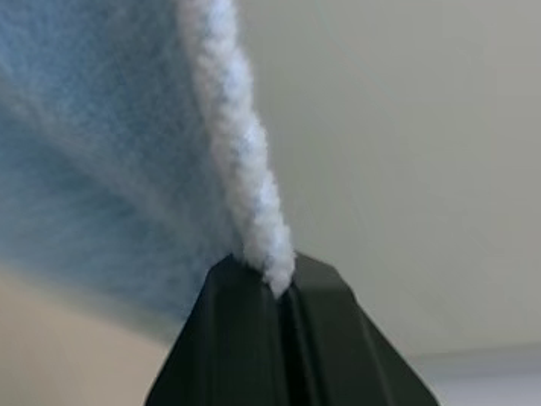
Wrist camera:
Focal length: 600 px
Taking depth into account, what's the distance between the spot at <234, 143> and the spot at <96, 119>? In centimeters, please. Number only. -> 2.5
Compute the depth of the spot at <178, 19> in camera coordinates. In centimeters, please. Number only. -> 7.2
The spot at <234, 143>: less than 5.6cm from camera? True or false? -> False
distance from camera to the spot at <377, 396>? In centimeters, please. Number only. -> 6.6
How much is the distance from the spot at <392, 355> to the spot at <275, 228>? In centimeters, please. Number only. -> 2.1
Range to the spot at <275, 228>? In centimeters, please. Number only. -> 7.9
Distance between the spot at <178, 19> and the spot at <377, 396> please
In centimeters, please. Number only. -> 4.9
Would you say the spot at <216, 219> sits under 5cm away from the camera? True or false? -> False
